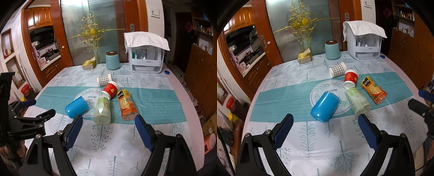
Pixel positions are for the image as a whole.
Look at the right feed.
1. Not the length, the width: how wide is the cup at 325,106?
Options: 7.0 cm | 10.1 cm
7.0 cm
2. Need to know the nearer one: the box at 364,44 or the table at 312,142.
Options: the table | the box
the table
